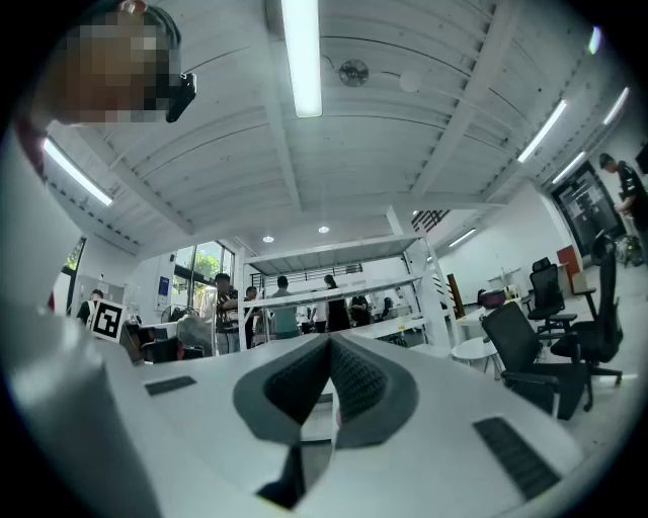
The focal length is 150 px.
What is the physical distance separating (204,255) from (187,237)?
357.9cm

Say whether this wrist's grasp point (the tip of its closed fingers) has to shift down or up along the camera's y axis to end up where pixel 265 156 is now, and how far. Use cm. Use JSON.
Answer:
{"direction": "up", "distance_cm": 118.9}

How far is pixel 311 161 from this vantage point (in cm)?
165.7

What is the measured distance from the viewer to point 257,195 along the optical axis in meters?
1.98

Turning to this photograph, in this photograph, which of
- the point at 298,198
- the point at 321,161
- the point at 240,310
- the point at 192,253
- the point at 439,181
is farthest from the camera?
the point at 192,253

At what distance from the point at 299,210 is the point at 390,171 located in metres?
1.46

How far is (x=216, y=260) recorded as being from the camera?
5548mm

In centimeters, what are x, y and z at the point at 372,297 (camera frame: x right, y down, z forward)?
(188.6, 176.2, 635.6)

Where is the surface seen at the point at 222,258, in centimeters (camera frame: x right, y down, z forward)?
(-464.0, 5.1, 588.8)

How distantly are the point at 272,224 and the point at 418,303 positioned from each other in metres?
2.38

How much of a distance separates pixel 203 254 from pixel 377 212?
19.698 ft

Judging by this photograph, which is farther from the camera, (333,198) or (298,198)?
(333,198)

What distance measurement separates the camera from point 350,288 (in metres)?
1.32

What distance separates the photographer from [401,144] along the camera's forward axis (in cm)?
153.9

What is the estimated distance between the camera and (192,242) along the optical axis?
219.4 centimetres

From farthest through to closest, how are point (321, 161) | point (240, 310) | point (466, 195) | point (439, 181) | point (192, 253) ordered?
point (192, 253) → point (466, 195) → point (439, 181) → point (321, 161) → point (240, 310)

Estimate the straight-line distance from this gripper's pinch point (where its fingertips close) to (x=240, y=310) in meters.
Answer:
1.44

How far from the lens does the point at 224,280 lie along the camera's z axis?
1.91 metres

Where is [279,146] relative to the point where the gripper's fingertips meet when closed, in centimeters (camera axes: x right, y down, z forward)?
(-45.2, -110.7, 111.6)

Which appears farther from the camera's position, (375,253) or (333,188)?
(333,188)

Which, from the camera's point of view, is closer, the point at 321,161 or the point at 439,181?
the point at 321,161

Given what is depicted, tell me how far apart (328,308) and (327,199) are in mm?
1852

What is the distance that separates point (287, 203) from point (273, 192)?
11.67 inches

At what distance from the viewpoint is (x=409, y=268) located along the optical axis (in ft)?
6.41

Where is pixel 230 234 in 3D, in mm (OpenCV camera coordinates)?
(-1597, -377, 2223)

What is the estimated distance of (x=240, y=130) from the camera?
3.628 ft

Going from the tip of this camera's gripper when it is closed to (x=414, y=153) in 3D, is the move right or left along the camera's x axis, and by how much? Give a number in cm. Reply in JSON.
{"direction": "right", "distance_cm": 117.1}
